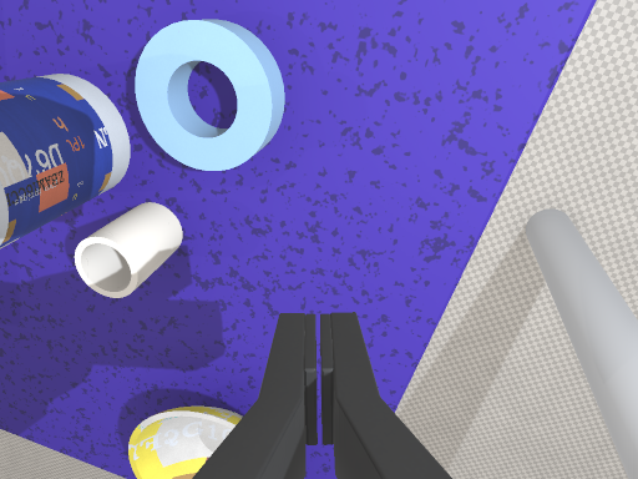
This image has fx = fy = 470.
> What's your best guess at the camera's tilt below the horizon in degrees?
Approximately 62 deg.
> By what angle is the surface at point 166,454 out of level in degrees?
Approximately 46 deg.
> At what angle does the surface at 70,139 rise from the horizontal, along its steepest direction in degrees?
Approximately 90 deg.
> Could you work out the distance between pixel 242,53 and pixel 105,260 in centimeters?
Approximately 12.3 cm.
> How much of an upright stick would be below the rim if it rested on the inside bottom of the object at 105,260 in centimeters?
Approximately 4.3 cm.
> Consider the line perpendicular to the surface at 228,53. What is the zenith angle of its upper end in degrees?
Approximately 0 deg.
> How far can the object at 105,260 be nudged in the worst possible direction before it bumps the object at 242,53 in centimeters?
Approximately 3.8 cm.
